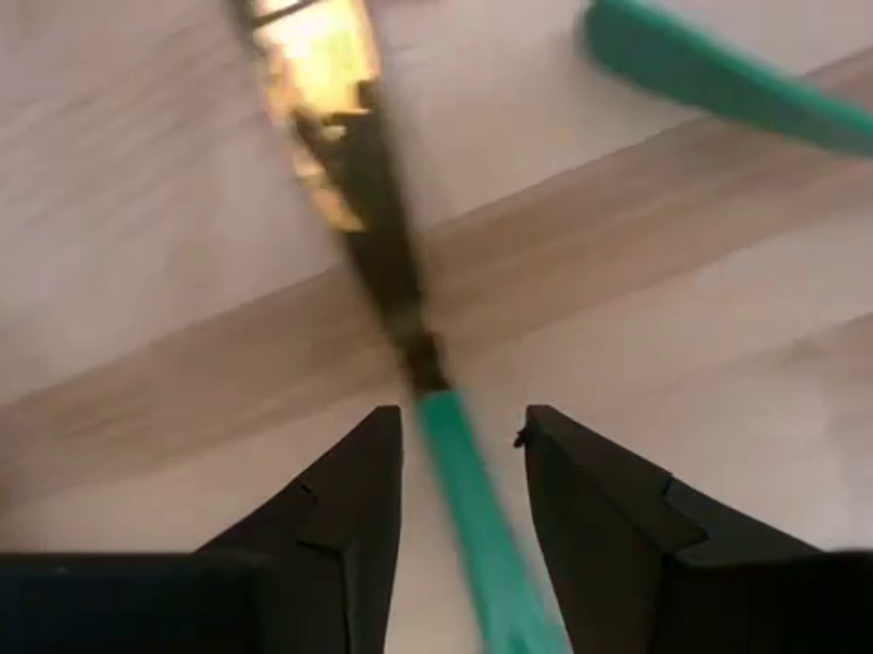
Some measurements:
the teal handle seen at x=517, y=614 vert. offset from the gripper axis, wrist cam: 1.9in down
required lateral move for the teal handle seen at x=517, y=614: Right
